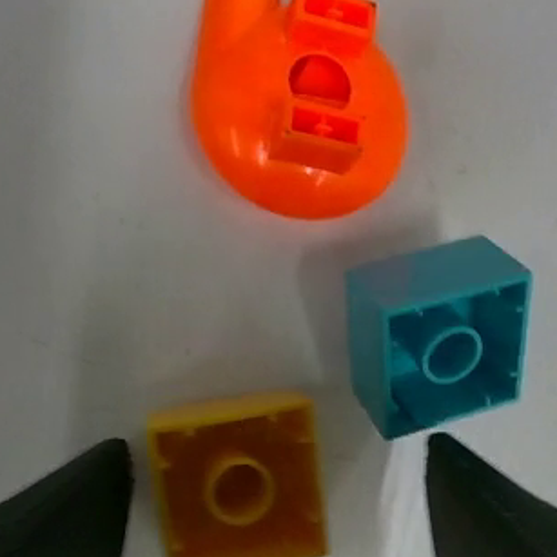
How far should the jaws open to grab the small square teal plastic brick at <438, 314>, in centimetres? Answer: Looks like 3.7 cm.
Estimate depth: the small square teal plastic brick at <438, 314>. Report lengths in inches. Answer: Roughly 5.7 in.
